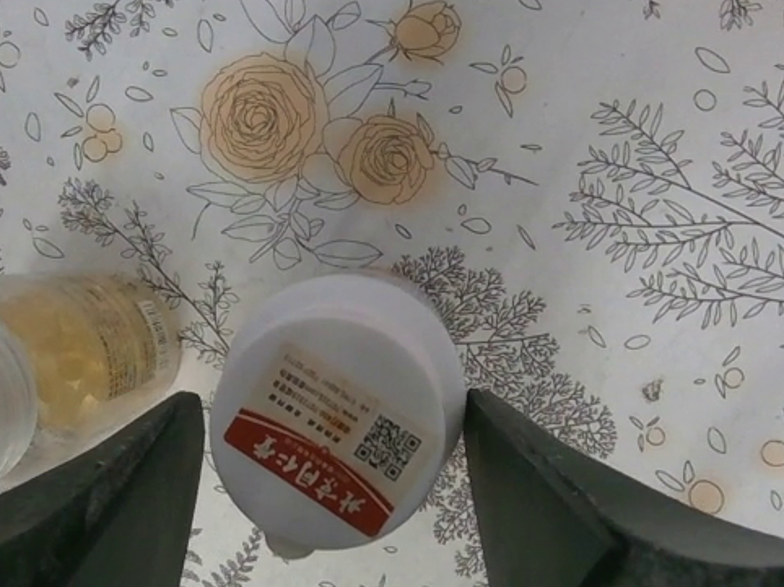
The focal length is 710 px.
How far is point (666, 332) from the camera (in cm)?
21.1
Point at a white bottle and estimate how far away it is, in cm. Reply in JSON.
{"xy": [340, 399], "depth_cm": 11.4}
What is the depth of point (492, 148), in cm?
21.1
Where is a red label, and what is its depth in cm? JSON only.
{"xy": [301, 460], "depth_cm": 11.5}
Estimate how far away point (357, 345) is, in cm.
11.3
